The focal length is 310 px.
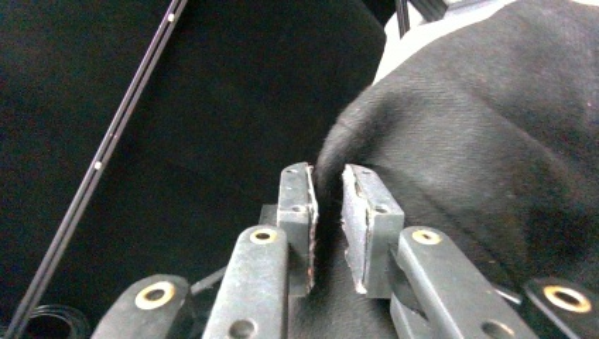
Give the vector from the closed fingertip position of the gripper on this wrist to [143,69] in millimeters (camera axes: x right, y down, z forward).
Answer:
(-521, -334, 894)

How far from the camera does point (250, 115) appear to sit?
1229mm

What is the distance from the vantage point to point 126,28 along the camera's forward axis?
97.2 cm

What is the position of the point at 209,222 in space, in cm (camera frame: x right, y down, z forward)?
(-36.6, 21.9, 126.1)

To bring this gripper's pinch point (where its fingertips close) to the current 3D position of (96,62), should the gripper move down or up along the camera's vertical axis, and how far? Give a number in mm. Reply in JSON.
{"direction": "up", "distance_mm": 341}

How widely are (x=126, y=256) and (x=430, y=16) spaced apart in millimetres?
1684

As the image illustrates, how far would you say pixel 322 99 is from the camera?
1357mm

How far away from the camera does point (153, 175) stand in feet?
3.686

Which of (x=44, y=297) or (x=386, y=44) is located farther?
(x=386, y=44)

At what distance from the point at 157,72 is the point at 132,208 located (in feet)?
1.628

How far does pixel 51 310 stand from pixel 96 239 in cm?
30.3

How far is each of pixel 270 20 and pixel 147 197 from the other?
0.819 metres

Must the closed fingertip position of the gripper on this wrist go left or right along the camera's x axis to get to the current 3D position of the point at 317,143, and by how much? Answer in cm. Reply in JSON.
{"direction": "right", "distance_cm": 7.3}

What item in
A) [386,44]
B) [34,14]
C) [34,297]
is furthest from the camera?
[386,44]

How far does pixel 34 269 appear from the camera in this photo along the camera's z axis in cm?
101.6

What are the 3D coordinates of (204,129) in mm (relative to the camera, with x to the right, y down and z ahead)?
(-358, -151, 1160)

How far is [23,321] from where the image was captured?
1017mm

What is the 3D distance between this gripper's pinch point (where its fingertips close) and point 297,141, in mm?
1235

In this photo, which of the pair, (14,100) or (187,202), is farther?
(187,202)

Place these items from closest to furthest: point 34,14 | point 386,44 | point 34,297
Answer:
point 34,14
point 34,297
point 386,44

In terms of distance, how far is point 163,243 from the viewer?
1206 mm

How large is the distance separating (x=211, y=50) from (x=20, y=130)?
0.639 meters

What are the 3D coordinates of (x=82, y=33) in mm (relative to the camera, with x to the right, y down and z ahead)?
(-660, -415, 929)

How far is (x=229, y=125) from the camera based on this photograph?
47.22 inches

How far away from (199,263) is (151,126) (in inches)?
23.45

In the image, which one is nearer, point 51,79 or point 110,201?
point 51,79

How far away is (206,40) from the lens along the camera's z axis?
1.099 meters
